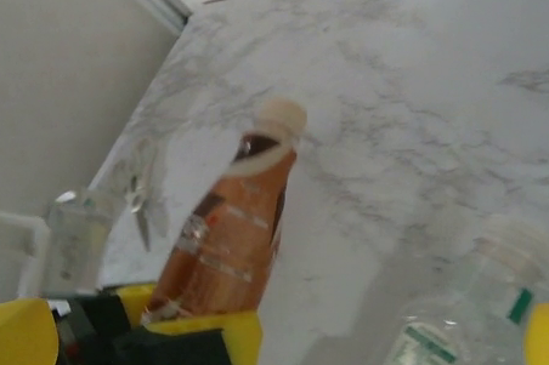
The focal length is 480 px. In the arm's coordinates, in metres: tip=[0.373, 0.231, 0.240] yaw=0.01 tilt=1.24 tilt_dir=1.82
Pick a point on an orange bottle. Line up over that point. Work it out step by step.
Orange bottle: at (231, 237)
Spot straight below the gripper: below the picture
Offset right in the picture: about -0.107 m
Offset up in the picture: about 0.102 m
Picture right, in the arm's axes = (cos(yaw), sin(yaw)) = (cos(0.01), sin(0.01)) = (1.000, 0.010)
Picture up, in the arm's axes = (-sin(yaw), cos(yaw)) = (-0.010, 1.000)
Move = offset right * picture right + offset up * picture up = -0.107 * (1.000, 0.010) + 0.102 * (-0.010, 1.000) = (-0.108, 0.101) m
New position = tip + move = (0.373, 0.231) + (-0.108, 0.101) = (0.265, 0.332) m
Distance to move = sqrt((-0.108)^2 + 0.101^2) = 0.148 m
Lined up to begin with (within 0.02 m)? 0.148 >= 0.02, so no
